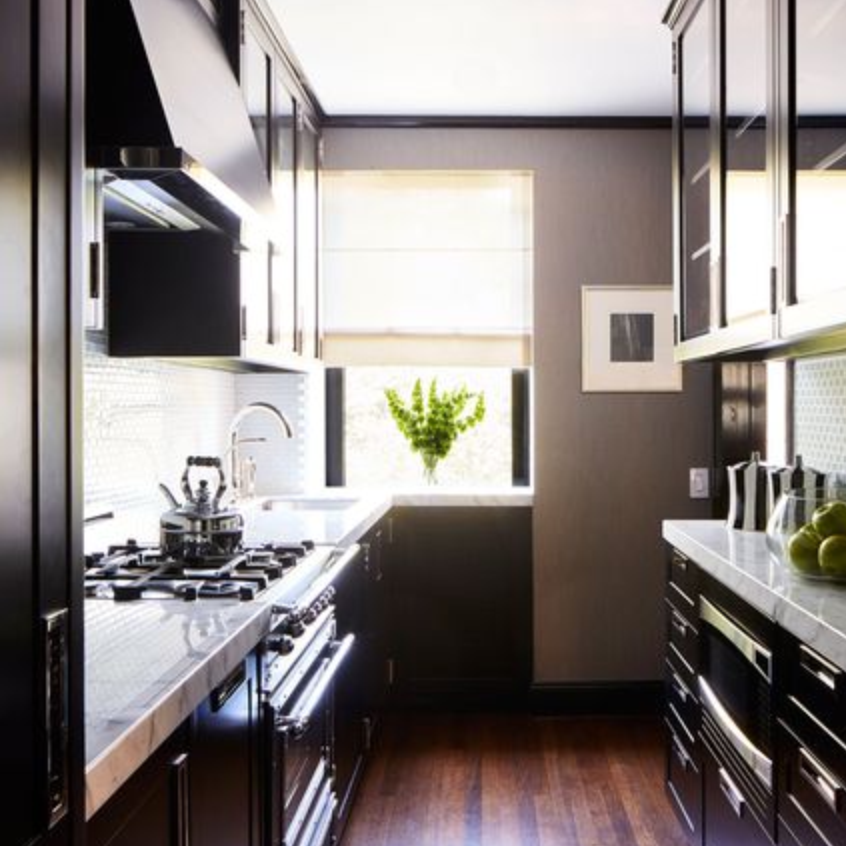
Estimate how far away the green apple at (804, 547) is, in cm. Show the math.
Opposite edges: (807, 524), (806, 574)
True size ≈ 10.5 cm
Apparent size = √((807 − 806)² + (574 − 524)²) = 50 px
Focal length ≈ 980 px
Depth = focal length × true size / apparent size = 980 × 10.5 / 50 = 205.8 cm
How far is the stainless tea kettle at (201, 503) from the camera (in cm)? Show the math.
Opposite edges: (201, 455), (201, 563)
True size ≈ 25.4 cm
Apparent size = 563 − 455 = 108 px
Depth = focal length × true size / apparent size = 980 × 25.4 / 108 = 230.5 cm
